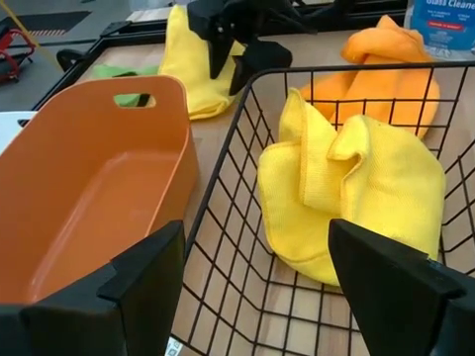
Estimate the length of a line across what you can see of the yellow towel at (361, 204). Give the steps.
Real size ≈ 16.4 cm
Endpoints: (258, 167), (438, 233)
Apparent size = √((438 − 258)² + (233 − 167)²) = 192 px
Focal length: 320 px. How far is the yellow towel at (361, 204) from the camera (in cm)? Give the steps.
Distance from the camera = focal length × real size ÷ apparent size = 320 × 16.4 ÷ 192 = 27.3 cm
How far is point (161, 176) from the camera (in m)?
0.439
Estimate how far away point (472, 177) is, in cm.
34.4
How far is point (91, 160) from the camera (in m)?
0.449
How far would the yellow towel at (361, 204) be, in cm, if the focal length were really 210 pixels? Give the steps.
Distance from the camera = focal length × real size ÷ apparent size = 210 × 16.4 ÷ 192 = 17.9 cm
